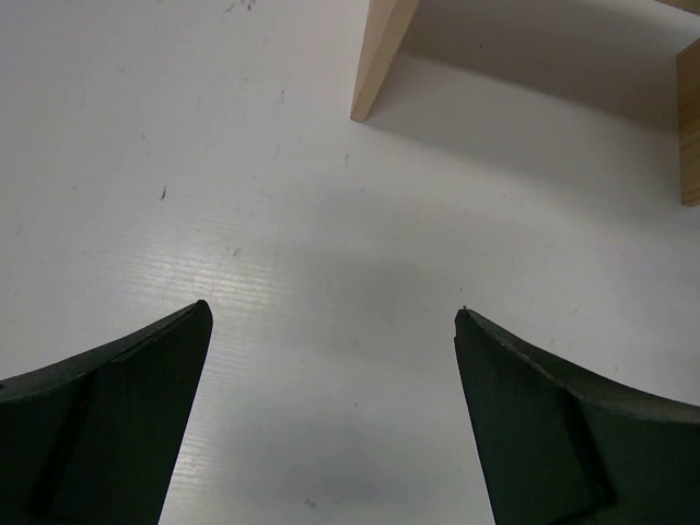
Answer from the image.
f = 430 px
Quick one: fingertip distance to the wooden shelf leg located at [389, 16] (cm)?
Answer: Close to 23.2 centimetres.
